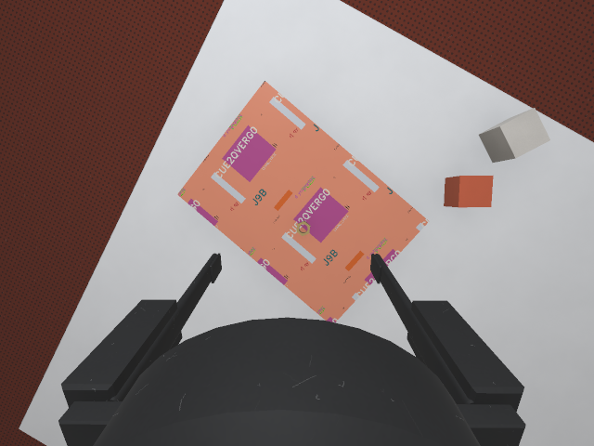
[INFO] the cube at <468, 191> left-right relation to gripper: Right
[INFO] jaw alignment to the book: Left 0 centimetres, then up 2 centimetres
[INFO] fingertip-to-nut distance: 11 centimetres
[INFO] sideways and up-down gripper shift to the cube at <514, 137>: Right 19 centimetres, then up 7 centimetres
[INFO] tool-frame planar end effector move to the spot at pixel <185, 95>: Left 12 centimetres, then up 11 centimetres
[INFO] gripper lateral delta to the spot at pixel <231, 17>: Left 7 centimetres
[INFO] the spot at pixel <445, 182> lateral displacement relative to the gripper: Right 15 centimetres
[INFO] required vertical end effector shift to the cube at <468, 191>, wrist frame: Up 2 centimetres
